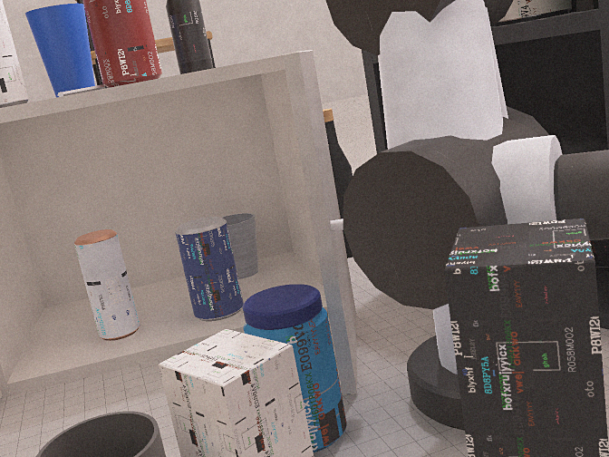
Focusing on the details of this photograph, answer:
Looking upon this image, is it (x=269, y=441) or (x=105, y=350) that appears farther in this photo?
(x=105, y=350)

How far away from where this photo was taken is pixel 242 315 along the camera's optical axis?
0.857 m

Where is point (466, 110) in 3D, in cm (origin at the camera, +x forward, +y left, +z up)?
(45.6, -10.8, 7.9)

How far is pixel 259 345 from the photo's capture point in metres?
0.497

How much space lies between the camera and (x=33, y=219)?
1002 millimetres

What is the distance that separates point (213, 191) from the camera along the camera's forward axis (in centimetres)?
105.1

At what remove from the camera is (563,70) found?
2.684ft

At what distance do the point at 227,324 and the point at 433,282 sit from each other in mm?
445

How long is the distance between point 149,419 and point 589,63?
0.632 metres

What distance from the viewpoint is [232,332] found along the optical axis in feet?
1.744

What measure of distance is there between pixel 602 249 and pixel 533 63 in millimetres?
244

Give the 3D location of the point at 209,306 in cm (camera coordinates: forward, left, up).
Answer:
(84.4, 11.9, -9.8)

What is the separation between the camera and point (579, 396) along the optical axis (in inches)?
12.56

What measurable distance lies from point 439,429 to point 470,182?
0.249 m

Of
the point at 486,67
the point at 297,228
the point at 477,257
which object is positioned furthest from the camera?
the point at 297,228

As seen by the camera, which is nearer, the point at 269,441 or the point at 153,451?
the point at 153,451

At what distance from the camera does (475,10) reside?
1.601 feet
